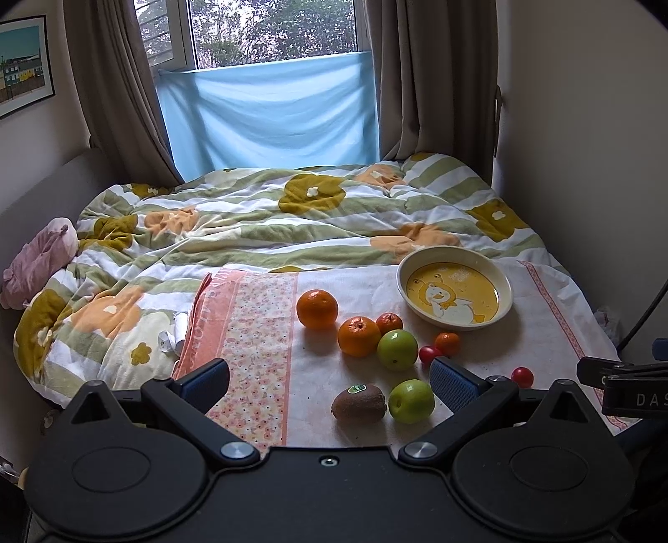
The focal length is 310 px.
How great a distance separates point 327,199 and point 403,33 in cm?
82.8

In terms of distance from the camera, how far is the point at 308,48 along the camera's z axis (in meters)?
1.237

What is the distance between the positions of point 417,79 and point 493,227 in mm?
722

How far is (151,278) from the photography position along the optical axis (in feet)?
3.022

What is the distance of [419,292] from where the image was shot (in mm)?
506

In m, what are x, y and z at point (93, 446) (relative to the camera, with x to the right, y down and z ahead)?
(-0.055, 0.037, 0.050)

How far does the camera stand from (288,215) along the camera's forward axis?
109.4 centimetres

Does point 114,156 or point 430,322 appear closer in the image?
point 430,322

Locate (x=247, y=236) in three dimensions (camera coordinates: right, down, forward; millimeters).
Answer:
(-271, -176, 1000)

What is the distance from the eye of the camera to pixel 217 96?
1.349 m

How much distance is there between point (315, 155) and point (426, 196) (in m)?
0.806

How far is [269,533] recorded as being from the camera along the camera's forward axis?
0.039 m

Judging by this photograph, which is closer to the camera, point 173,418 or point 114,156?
point 173,418

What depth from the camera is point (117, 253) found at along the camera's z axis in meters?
0.953

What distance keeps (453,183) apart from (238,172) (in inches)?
37.83

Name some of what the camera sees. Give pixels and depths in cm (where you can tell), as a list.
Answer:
- pink soft toy [38,263]
- empty yellow duck plate [505,288]: 46.3 cm
- green apple [411,401]: 32.0 cm
- kiwi [359,402]: 33.3 cm

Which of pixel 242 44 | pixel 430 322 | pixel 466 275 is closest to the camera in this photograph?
pixel 430 322

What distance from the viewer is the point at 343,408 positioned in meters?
0.338
